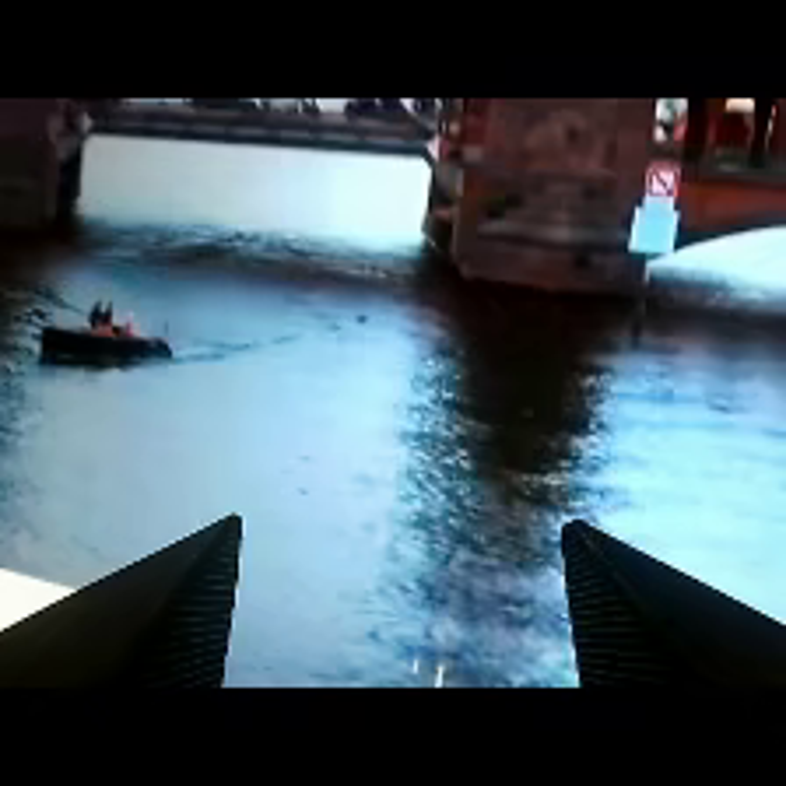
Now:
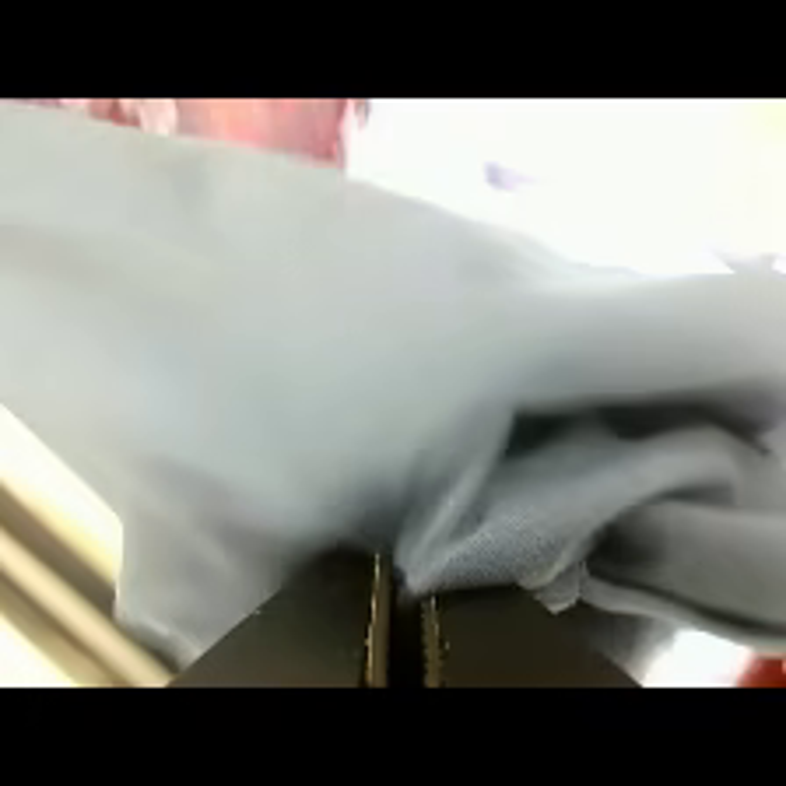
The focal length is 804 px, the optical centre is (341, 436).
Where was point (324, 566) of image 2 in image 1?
on the gripper
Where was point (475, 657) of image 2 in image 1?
on the gripper
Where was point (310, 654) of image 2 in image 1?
on the gripper
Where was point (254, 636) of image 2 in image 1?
on the gripper
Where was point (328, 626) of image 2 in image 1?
on the gripper
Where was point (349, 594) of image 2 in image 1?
on the gripper
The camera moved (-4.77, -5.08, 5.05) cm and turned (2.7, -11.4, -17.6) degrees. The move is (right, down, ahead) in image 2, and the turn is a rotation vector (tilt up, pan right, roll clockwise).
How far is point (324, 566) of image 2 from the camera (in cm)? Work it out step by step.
Same point in image 1: it moves with the camera, so can't triangulate
Depth: about 13.6 cm
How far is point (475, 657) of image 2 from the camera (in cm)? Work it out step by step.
Same point in image 1: it moves with the camera, so can't triangulate
Depth: about 10.4 cm
